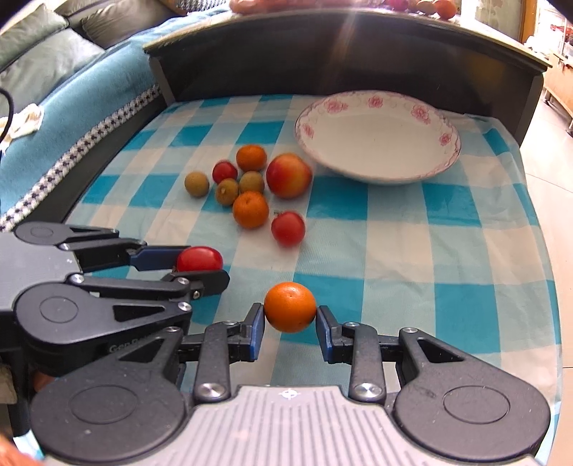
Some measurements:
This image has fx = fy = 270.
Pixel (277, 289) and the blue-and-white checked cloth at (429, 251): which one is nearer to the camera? pixel (277, 289)
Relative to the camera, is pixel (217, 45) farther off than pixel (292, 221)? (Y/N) Y
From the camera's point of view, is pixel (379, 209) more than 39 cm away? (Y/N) N
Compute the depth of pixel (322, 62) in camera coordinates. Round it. 30 cm
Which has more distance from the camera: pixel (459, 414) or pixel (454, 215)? pixel (454, 215)
